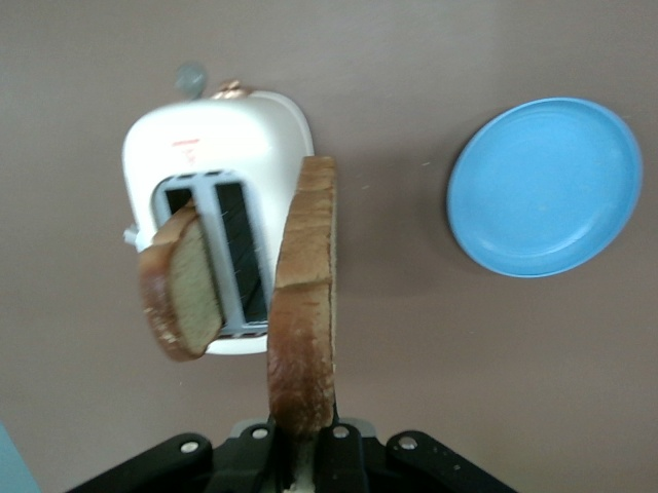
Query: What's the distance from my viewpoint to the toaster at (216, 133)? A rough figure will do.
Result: About 29 cm.
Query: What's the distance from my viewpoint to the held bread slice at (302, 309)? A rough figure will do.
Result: About 12 cm.
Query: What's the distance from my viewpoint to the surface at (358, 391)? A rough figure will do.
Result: About 58 cm.
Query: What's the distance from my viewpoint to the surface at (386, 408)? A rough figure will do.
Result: About 59 cm.
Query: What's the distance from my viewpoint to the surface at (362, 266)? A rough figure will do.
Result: About 50 cm.
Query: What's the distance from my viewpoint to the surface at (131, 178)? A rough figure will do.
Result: About 31 cm.
